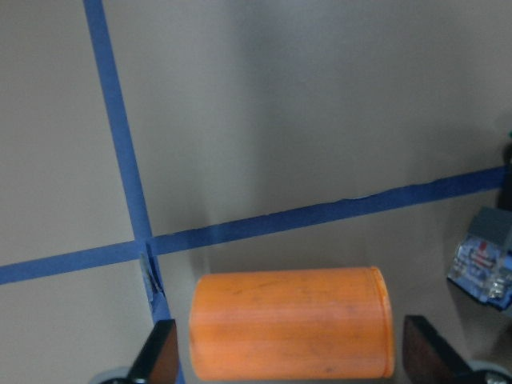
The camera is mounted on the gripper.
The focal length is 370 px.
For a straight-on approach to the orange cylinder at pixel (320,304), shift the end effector 1.3 centimetres to the right and 1.4 centimetres up.
